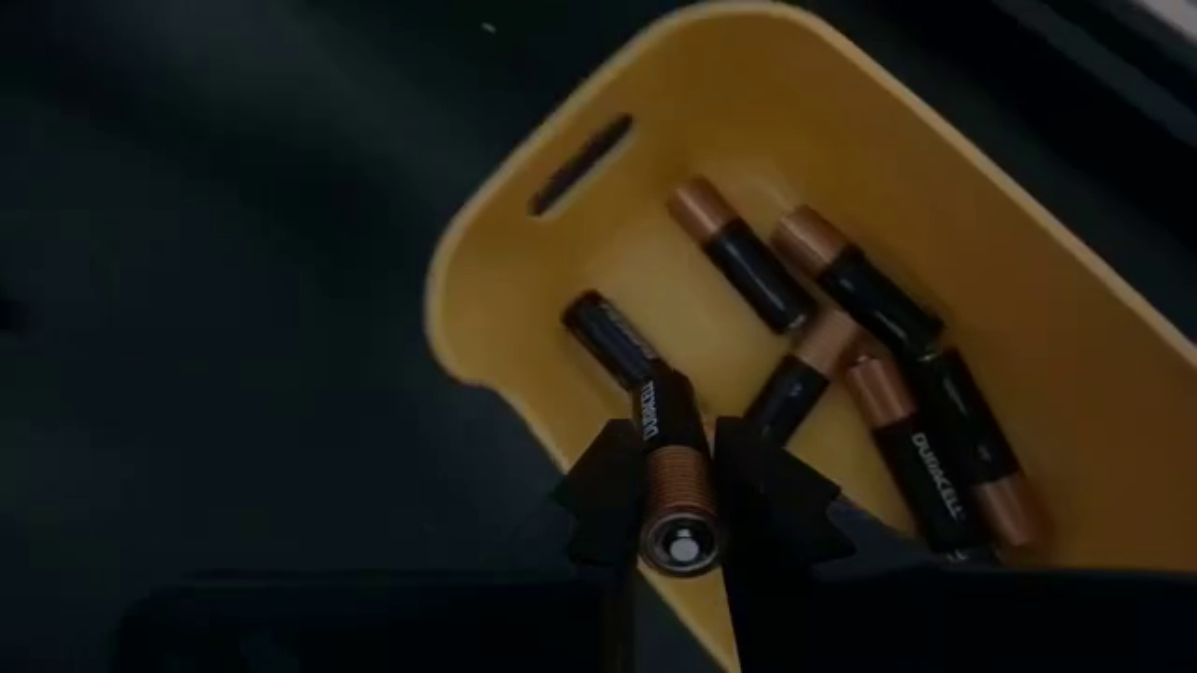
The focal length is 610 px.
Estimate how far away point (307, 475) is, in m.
0.21
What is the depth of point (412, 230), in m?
0.20
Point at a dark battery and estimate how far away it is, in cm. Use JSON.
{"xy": [812, 245], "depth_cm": 16.1}
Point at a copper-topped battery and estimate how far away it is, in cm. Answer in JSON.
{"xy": [700, 208], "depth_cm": 16.9}
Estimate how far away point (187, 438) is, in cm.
22.0
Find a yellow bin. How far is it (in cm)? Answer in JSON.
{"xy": [758, 101], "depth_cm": 14.6}
